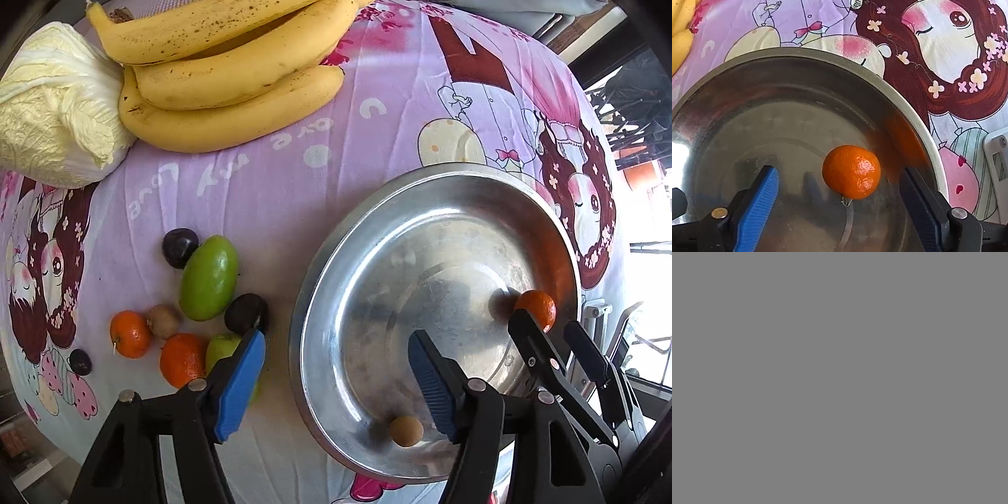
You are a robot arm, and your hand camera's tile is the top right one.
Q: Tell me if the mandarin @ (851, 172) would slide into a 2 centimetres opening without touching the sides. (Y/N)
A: N
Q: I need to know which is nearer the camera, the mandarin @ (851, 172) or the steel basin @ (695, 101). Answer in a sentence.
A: It's the mandarin.
